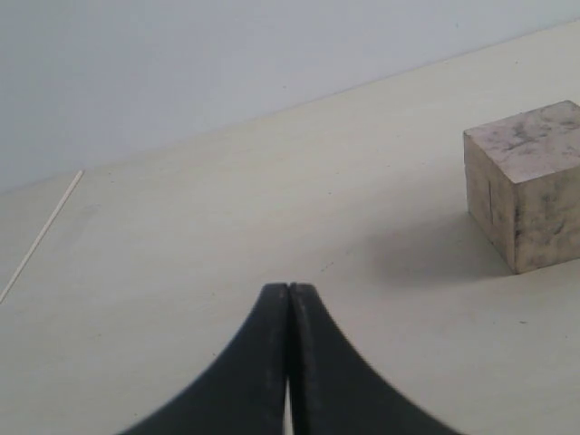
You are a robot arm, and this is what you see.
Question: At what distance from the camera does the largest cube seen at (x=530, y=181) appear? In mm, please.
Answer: Roughly 265 millimeters.

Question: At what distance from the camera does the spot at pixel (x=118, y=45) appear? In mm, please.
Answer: Roughly 613 millimeters.

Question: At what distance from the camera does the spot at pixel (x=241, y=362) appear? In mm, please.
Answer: Roughly 78 millimeters.

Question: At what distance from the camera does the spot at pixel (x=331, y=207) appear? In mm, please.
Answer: Roughly 439 millimeters.

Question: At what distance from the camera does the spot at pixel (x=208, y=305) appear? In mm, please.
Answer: Roughly 384 millimeters.

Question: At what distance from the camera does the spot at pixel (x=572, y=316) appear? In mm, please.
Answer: Roughly 272 millimeters.

